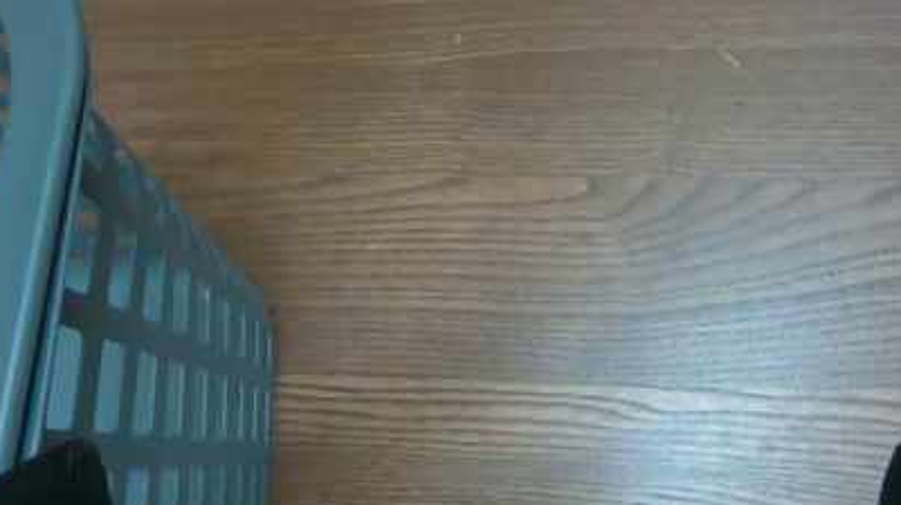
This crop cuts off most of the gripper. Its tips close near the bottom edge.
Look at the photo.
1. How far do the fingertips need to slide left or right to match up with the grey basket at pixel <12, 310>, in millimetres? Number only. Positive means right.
-96
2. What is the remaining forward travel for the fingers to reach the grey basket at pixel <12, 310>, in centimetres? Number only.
5
